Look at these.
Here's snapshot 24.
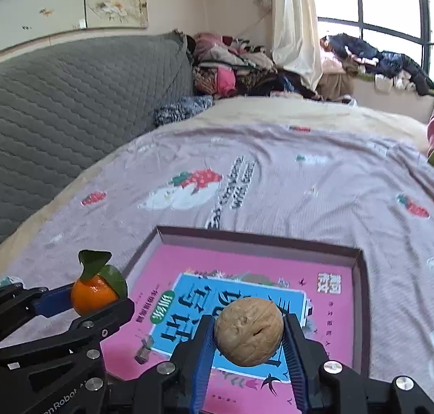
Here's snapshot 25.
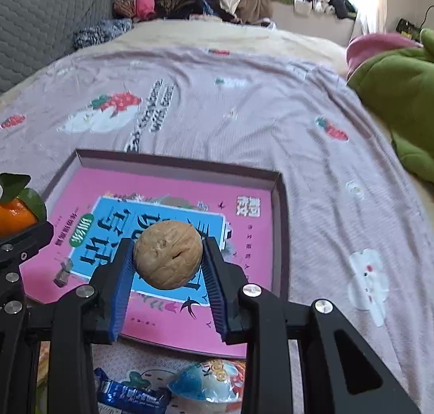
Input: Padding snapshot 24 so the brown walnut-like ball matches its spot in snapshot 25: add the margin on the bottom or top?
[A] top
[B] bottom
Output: B
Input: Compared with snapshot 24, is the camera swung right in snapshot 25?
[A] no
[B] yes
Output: B
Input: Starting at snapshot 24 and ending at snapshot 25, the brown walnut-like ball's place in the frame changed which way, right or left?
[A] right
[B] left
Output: B
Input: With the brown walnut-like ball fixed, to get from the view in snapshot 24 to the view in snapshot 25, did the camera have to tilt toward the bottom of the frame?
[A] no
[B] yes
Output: B
